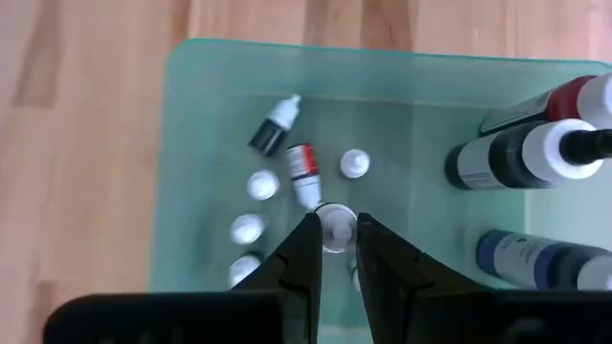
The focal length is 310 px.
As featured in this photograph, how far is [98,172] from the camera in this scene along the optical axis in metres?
0.23

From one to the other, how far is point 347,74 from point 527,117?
0.389 ft

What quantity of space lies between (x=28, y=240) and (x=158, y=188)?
10.2 cm

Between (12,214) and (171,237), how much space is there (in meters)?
0.12

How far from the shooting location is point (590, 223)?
22.8 cm

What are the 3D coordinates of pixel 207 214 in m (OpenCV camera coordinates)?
(-0.075, 0.030, 0.226)

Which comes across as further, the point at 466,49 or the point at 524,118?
the point at 466,49

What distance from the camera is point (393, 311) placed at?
68mm

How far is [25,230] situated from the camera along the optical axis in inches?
8.91

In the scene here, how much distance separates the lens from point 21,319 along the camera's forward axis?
0.726 feet

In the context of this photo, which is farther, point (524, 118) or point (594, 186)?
point (594, 186)

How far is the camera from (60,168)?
23.0 centimetres

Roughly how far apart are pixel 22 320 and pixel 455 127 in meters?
0.35

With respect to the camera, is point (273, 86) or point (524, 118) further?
point (273, 86)

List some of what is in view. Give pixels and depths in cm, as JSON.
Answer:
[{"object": "translucent green tray", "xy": [182, 143], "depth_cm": 22.9}]

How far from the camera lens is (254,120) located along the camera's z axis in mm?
231

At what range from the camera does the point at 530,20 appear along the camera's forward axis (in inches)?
9.45

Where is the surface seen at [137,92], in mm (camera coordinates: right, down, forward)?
(-131, -62, 235)
